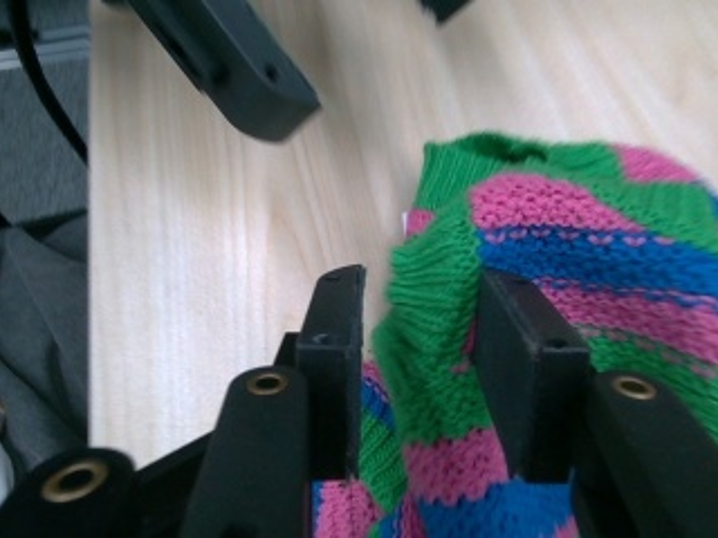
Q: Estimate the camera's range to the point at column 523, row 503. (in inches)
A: 4.1
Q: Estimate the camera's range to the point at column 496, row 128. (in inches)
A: 7.6
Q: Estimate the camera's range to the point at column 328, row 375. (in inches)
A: 2.8
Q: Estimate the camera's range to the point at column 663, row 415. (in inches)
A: 2.4
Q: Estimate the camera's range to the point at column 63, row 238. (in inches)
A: 12.2
